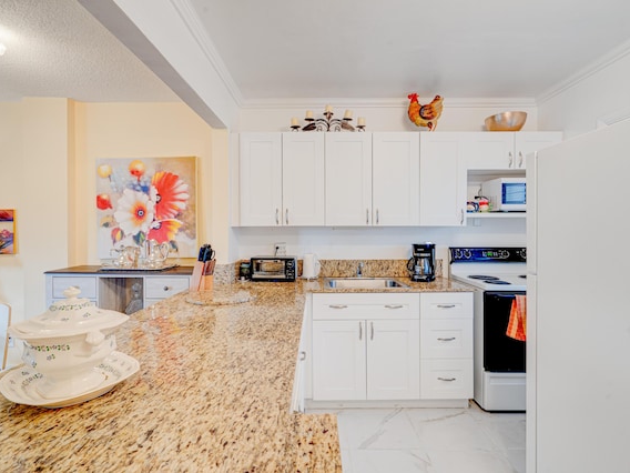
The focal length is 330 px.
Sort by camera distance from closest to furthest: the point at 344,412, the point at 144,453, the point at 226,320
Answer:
the point at 144,453 → the point at 226,320 → the point at 344,412

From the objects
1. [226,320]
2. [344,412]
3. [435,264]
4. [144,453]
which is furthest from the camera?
[435,264]

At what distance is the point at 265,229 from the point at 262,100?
44.8 inches

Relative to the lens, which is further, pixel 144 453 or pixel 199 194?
pixel 199 194

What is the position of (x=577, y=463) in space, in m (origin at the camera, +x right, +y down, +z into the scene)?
(0.96, 0.83, 1.22)

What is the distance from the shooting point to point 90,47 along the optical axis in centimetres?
205

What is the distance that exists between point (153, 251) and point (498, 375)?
284cm

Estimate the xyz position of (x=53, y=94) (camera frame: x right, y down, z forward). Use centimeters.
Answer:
(-221, -120, 278)

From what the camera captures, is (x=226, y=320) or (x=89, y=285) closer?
(x=226, y=320)

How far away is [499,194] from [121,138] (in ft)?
10.9

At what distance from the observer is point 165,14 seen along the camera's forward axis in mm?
1509

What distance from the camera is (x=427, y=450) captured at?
6.52ft

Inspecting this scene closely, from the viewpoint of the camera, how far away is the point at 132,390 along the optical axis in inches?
32.4

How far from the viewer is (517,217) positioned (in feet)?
9.00

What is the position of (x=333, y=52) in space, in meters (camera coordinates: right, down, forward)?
(0.12, -1.19, 2.14)

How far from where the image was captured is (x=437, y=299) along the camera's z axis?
245 centimetres

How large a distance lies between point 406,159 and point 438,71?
658mm

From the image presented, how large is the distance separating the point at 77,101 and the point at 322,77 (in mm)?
2228

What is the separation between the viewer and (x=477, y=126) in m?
2.98

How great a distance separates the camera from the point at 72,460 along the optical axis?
0.57 meters

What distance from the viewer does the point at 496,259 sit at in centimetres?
295

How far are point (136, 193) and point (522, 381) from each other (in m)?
3.43
